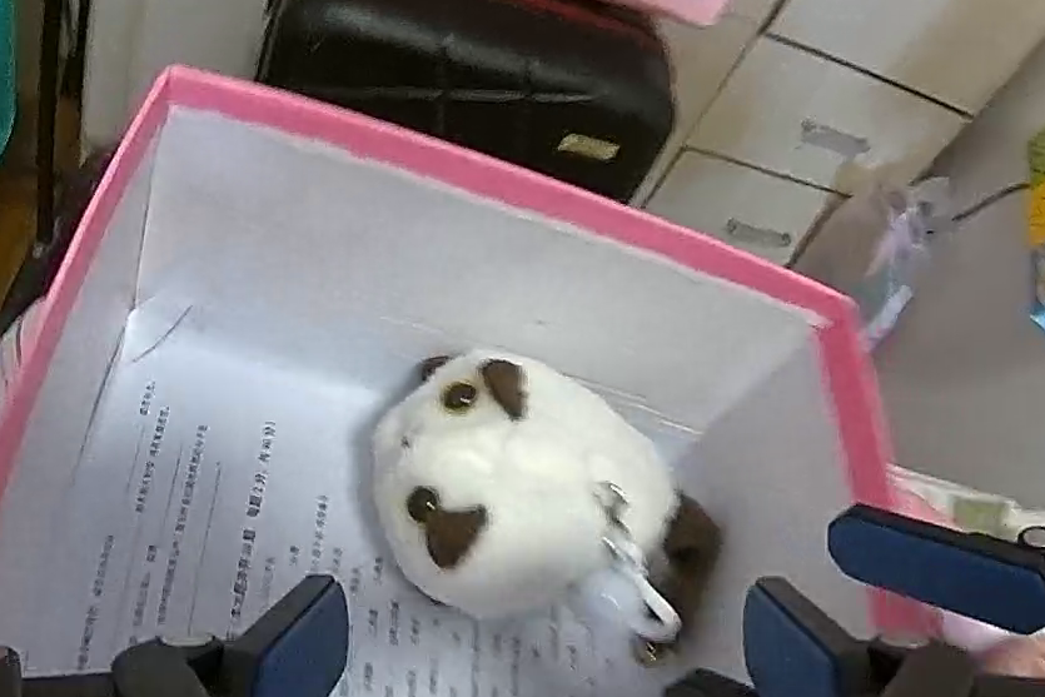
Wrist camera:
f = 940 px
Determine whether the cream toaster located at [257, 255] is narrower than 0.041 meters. There isn't a cream toaster in this view.
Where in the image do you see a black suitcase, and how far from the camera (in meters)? [463, 68], 0.712 meters
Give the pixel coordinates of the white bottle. I can't see the white bottle here.
